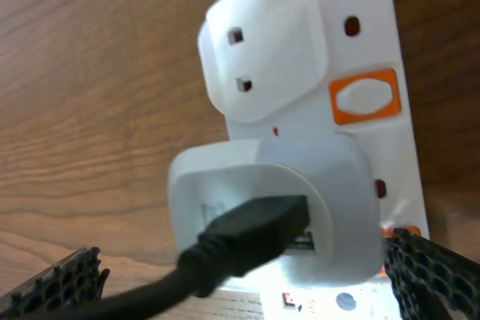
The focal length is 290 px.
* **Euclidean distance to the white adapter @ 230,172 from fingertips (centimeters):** 3
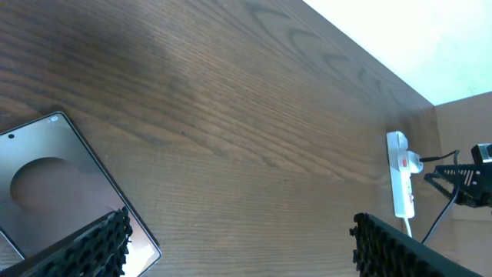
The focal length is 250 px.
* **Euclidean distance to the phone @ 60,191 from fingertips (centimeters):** 18
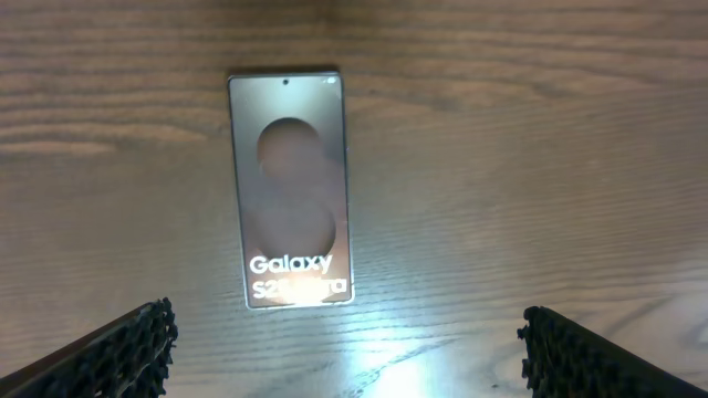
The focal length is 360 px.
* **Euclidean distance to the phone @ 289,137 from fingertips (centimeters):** 17
